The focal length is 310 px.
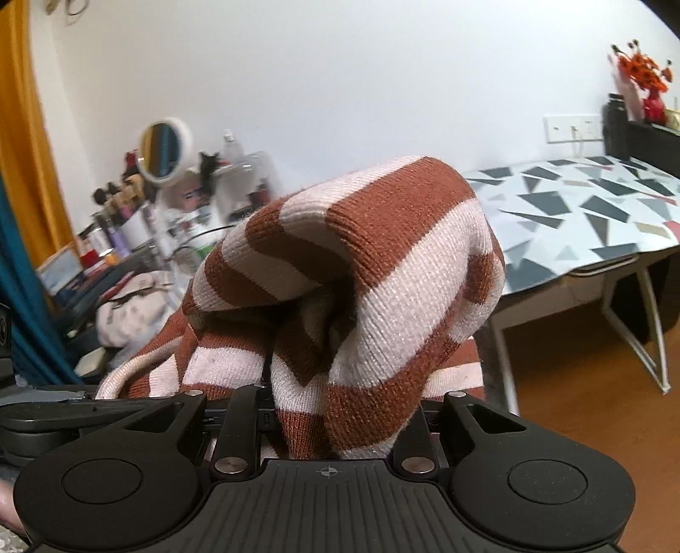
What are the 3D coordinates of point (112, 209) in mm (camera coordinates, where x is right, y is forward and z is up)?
(-660, 805, 269)

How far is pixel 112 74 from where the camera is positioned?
716 mm

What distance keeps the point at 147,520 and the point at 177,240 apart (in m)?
0.88

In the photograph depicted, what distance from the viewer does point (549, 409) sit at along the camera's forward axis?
2.671ft

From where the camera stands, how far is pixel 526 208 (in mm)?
591

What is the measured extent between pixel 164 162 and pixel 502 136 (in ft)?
3.50

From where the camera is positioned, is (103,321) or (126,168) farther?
(126,168)

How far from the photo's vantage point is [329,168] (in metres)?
0.93

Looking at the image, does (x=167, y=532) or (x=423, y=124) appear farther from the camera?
(x=423, y=124)

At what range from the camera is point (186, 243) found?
79.0 centimetres

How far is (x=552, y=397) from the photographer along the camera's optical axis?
83.8 cm

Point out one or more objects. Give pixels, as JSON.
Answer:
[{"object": "patterned table", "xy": [595, 221]}, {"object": "mirror", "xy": [162, 151]}]

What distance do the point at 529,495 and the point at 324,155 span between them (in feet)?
3.25

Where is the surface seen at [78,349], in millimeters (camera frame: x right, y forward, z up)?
(-649, 646, -140)

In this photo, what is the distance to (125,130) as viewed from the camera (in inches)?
33.16

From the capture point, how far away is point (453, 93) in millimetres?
782

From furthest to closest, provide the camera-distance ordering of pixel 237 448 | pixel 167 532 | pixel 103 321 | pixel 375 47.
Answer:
pixel 375 47, pixel 103 321, pixel 237 448, pixel 167 532

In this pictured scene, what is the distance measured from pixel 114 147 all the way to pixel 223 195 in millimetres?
527
